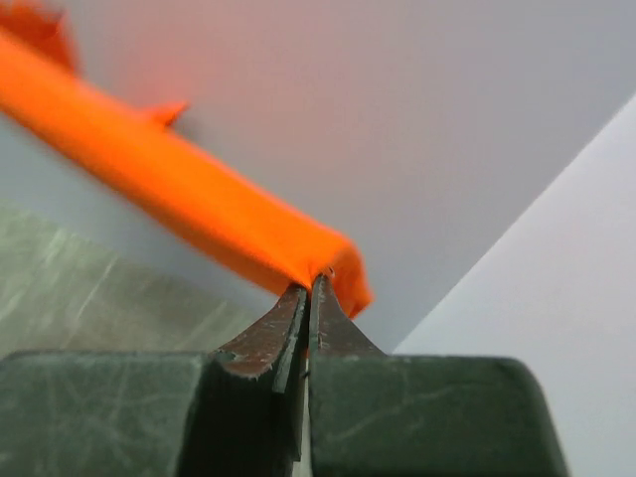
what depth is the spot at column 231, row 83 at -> I'd estimate 57.2 centimeters.
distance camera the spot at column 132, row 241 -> About 77.9 centimeters from the camera.
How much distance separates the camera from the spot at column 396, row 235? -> The spot at column 396, row 235 sits about 66.8 centimeters away.
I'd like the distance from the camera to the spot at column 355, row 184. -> Its depth is about 62.9 centimeters.
